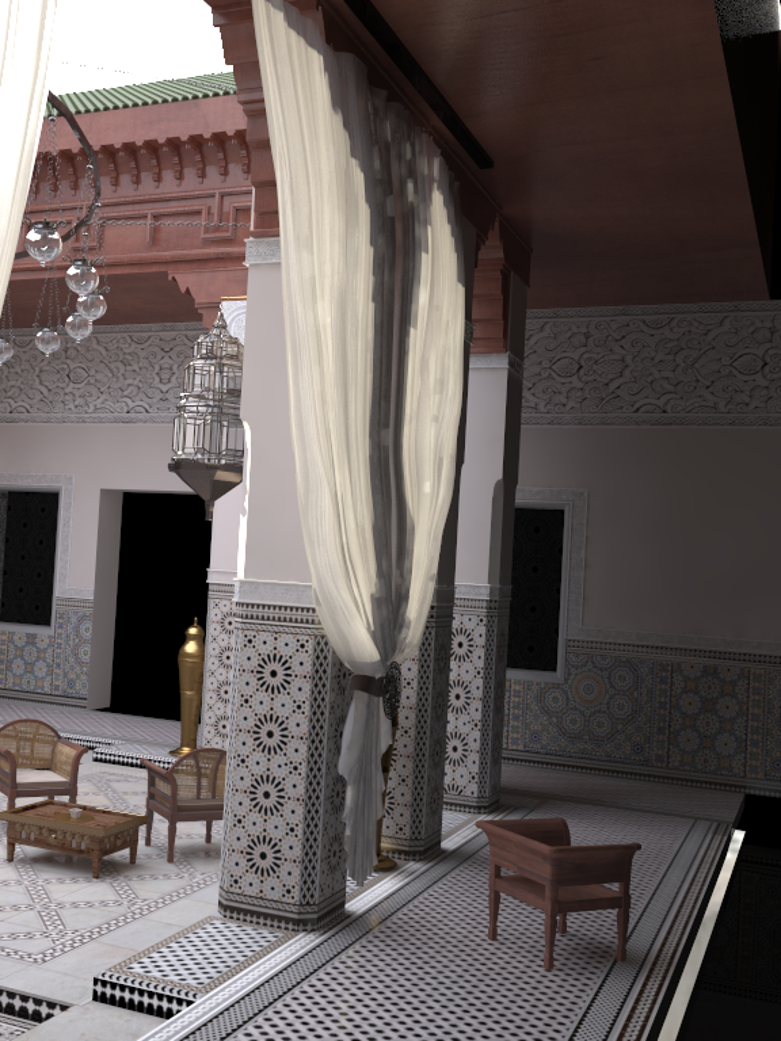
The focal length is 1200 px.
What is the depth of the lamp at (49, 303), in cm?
376.7
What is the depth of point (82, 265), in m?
2.819
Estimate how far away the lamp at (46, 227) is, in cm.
255.8
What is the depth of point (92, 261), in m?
3.130
